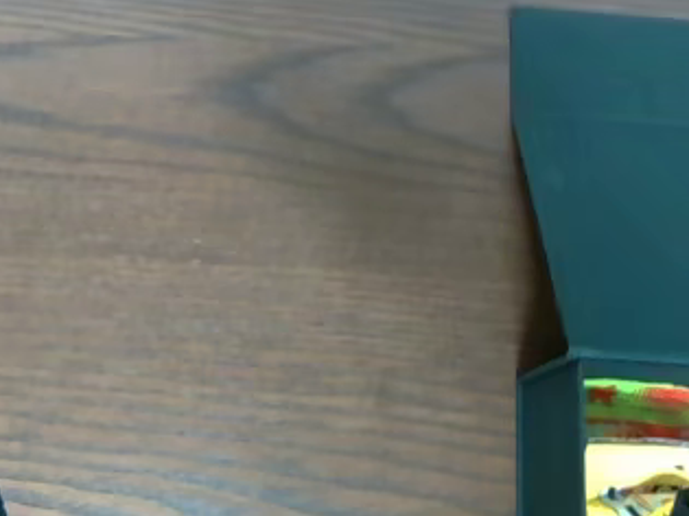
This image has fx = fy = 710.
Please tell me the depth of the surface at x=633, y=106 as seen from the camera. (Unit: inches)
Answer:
Roughly 17.8 inches from the viewpoint.
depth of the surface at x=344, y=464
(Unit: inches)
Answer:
14.9 inches from the camera.
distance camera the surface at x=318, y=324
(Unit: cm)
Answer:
It's roughly 39.9 centimetres from the lens.
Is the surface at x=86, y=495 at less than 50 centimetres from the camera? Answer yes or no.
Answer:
Yes
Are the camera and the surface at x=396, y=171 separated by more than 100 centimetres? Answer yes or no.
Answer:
No
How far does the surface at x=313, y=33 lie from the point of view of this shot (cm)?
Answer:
About 45.3 centimetres.
